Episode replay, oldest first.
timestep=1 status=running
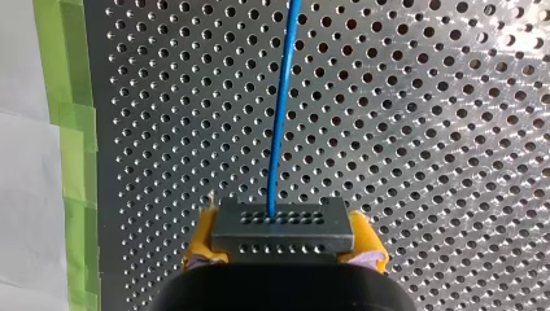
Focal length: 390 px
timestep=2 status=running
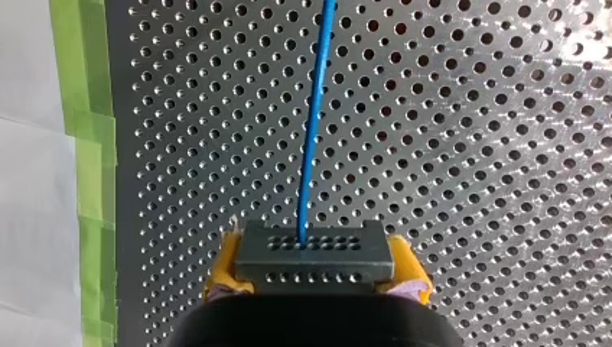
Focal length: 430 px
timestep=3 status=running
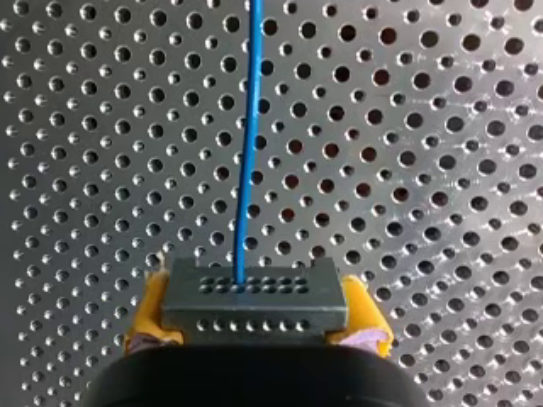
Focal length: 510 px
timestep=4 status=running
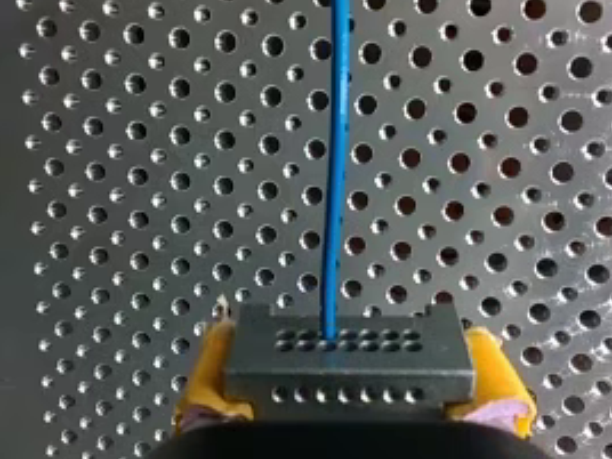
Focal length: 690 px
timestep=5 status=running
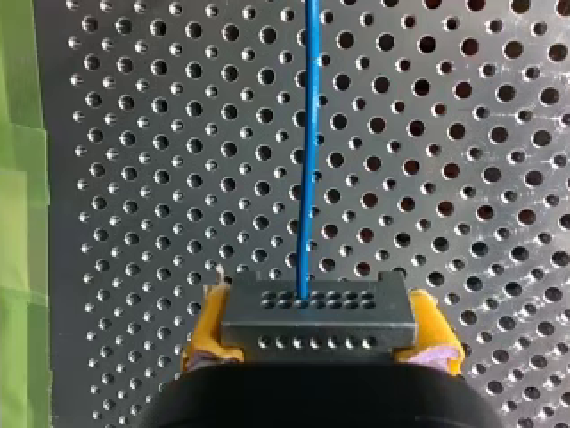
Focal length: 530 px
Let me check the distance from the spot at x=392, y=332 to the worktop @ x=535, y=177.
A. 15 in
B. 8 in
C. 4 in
B.
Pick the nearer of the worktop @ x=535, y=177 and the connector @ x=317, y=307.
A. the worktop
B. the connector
B.
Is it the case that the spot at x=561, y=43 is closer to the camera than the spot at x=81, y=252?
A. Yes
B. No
A.
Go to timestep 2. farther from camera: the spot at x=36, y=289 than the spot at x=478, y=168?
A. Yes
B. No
A.
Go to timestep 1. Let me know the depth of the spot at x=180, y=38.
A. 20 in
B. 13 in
B.
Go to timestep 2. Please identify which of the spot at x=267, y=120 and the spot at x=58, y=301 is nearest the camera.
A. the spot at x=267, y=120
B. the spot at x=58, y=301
A.
